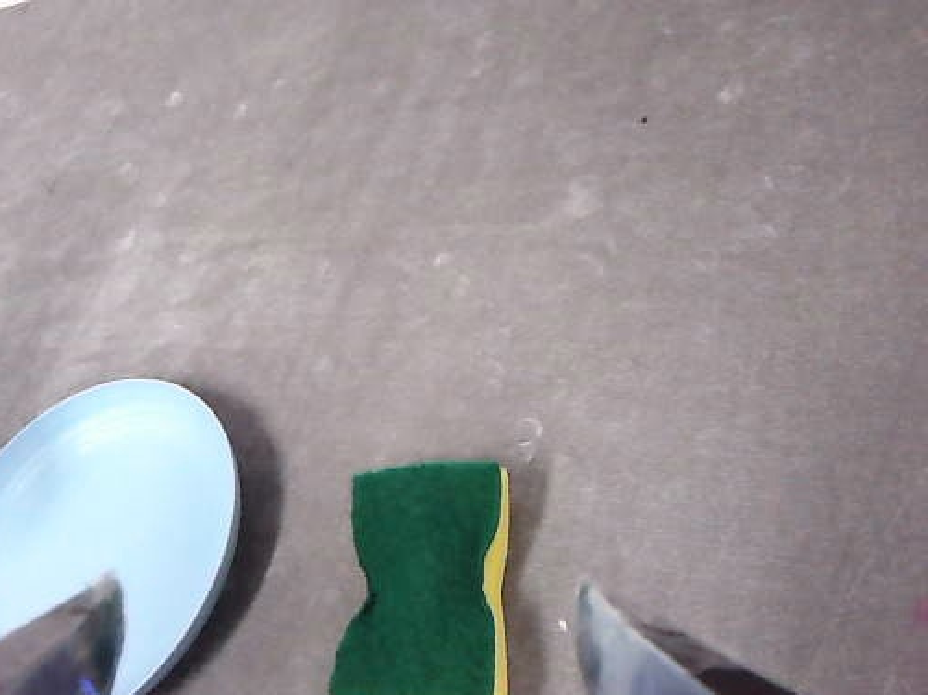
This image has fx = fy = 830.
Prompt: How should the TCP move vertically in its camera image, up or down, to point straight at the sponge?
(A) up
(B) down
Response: B

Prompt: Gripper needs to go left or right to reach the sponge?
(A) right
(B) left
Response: A

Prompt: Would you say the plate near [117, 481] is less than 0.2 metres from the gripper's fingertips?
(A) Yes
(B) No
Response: B

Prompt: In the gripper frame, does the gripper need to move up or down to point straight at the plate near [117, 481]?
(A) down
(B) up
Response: A

